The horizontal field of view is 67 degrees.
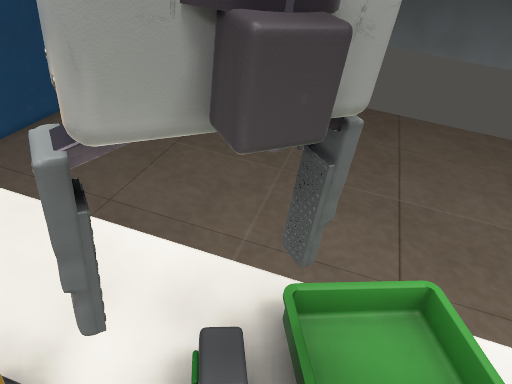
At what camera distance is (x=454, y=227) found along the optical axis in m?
1.758

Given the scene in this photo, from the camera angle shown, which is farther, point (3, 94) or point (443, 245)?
point (3, 94)

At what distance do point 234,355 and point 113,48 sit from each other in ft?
0.635

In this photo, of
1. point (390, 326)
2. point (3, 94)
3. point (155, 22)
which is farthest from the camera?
point (3, 94)

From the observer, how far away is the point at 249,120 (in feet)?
0.333

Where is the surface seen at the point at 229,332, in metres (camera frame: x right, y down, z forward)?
(-0.017, 0.089, 0.246)

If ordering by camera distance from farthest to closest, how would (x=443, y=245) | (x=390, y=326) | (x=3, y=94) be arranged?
(x=3, y=94), (x=443, y=245), (x=390, y=326)

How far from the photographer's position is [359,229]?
5.455 ft

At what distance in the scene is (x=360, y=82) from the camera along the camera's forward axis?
0.464 feet

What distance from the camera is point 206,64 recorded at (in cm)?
10.9

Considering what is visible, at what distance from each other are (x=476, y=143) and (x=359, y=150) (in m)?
0.916

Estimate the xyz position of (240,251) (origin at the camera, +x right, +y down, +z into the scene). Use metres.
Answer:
(-0.059, 0.225, 1.463)

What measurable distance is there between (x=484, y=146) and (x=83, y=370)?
2.852 metres

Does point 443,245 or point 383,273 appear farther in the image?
point 443,245

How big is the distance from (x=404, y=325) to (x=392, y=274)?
1.206 metres

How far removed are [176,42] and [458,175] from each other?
2.384 m

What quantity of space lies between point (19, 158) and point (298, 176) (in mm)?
1960

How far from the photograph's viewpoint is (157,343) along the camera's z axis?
295mm

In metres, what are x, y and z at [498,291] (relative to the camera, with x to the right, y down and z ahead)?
(0.907, 0.372, 1.449)

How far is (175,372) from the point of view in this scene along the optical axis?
0.277m

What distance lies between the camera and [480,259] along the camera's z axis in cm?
159.2

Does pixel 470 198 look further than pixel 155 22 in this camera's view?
Yes

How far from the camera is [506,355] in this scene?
0.323m
